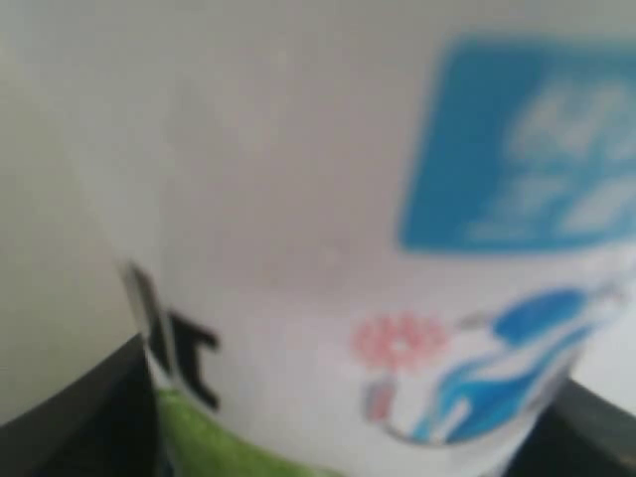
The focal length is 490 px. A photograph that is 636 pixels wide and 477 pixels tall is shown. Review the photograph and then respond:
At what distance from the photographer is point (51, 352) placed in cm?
14.4

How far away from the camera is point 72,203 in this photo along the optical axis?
0.184m

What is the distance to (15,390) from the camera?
135 millimetres

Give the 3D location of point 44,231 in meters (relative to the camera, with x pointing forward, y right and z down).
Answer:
(0.174, -0.096, 0.004)

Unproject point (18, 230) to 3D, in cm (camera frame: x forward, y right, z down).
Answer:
(17.3, -10.4, 0.4)

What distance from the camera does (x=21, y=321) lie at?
0.149 metres

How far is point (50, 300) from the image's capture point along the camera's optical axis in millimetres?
155

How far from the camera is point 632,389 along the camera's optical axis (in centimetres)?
15.8

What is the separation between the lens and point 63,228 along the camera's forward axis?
6.93 inches

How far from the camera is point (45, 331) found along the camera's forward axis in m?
0.148

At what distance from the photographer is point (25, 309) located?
15.2cm
